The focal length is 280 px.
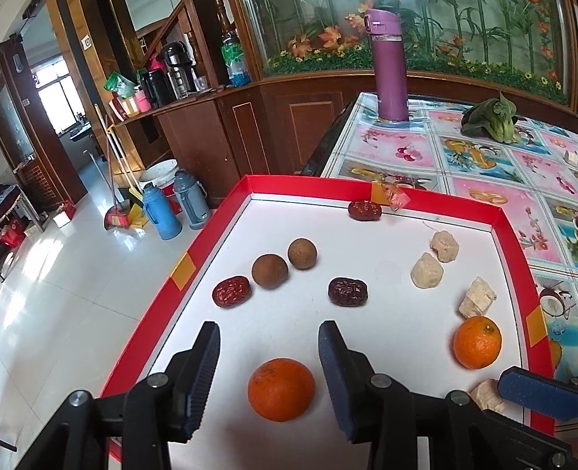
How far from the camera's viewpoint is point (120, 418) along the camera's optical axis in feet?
0.18

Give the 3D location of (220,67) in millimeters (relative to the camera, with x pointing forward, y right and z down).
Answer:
(1263, -347, -922)

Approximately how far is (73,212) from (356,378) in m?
3.37

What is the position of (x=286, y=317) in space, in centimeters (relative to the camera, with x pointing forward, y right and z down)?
(17.5, -0.1, 5.4)

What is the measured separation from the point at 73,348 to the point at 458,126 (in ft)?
5.80

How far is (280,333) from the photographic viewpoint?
0.17m

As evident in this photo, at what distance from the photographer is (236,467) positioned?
0.343 ft

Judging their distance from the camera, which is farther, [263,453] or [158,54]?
[158,54]

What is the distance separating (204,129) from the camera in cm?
135.7

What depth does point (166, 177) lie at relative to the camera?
155.8 centimetres

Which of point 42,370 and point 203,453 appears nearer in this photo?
point 203,453

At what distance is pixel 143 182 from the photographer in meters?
1.56

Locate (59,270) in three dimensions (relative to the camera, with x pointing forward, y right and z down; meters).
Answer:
(1.598, -1.799, 0.235)

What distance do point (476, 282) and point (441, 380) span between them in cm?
6.7

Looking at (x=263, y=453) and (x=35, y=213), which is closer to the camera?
(x=263, y=453)

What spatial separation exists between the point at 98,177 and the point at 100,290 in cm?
251.6

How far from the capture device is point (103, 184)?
280.3 centimetres

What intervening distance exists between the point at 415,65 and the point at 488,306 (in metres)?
1.35

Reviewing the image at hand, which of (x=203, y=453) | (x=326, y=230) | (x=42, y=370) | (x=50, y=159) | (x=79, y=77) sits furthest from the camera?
(x=50, y=159)

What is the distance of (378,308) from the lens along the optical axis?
173mm

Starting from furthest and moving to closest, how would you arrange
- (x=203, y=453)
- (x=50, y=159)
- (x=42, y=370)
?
1. (x=50, y=159)
2. (x=42, y=370)
3. (x=203, y=453)

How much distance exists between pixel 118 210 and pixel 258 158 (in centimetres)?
121.5

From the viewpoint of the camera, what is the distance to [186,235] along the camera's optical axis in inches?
62.46
